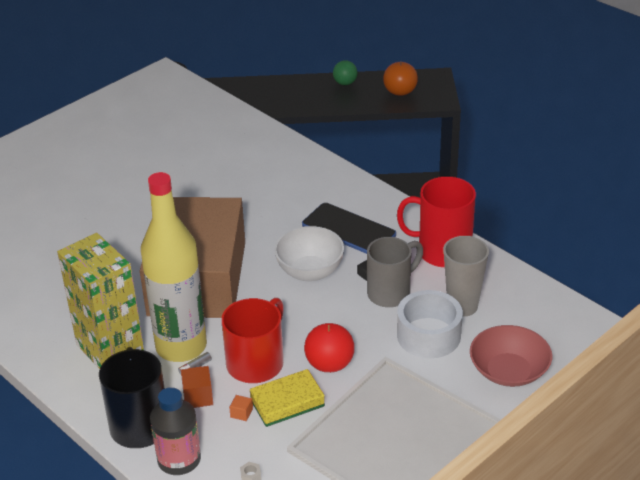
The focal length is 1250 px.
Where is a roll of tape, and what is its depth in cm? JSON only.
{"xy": [429, 338], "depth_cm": 177.7}
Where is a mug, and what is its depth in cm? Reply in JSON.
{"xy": [253, 351], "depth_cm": 173.2}
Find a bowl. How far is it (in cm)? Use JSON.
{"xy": [309, 253], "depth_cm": 197.8}
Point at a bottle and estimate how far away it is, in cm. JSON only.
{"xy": [172, 278], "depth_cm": 170.8}
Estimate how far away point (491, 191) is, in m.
3.649
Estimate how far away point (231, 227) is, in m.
1.898
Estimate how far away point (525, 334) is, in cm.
179.6
